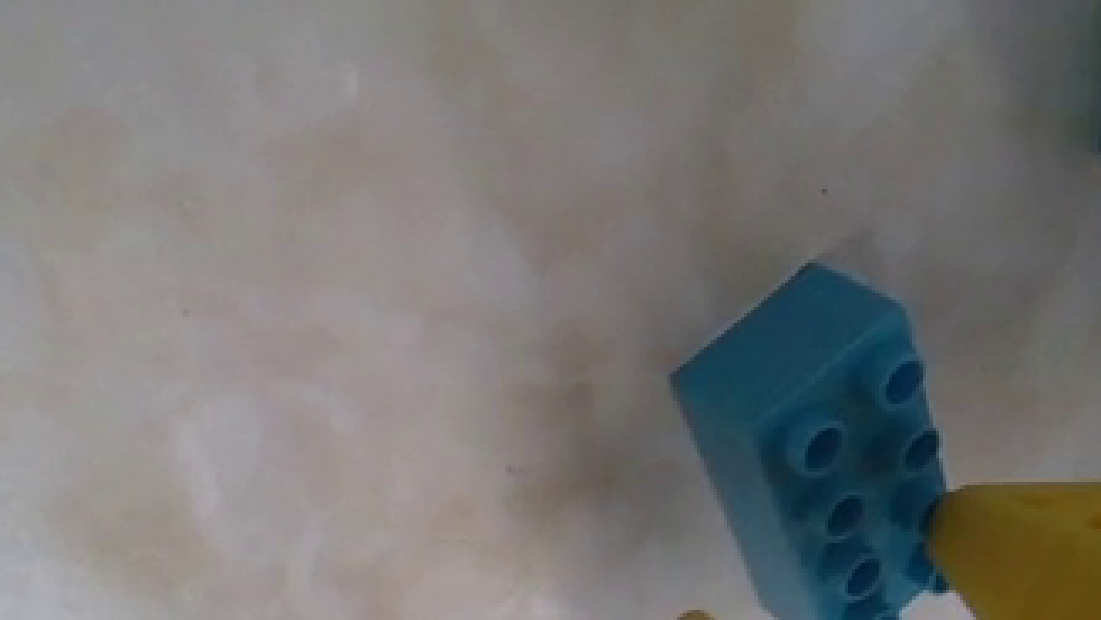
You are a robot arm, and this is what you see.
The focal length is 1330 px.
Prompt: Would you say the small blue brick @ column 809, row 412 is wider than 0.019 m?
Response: yes

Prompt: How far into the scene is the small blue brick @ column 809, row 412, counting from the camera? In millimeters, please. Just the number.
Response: 196

